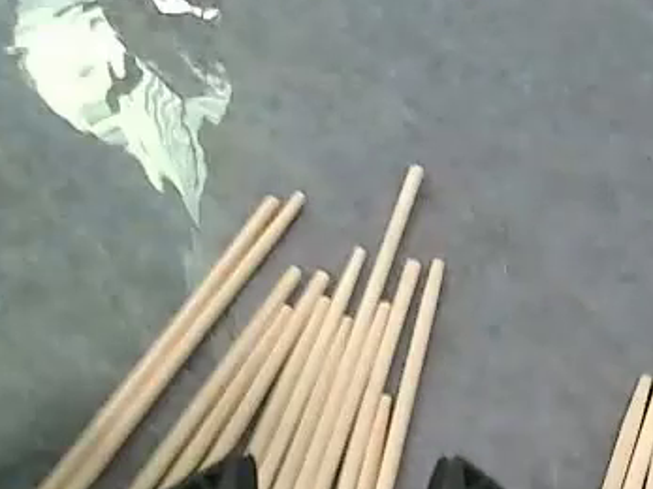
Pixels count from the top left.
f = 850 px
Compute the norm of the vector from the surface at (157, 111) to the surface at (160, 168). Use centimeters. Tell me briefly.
Close to 2.6 cm.

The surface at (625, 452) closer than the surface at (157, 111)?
yes

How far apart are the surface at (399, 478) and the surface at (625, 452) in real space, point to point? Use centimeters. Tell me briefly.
They're about 7.4 cm apart.

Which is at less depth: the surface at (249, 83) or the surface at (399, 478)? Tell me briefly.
That's the surface at (399, 478).

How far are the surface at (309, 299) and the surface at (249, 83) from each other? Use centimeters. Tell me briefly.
Around 9.8 cm.

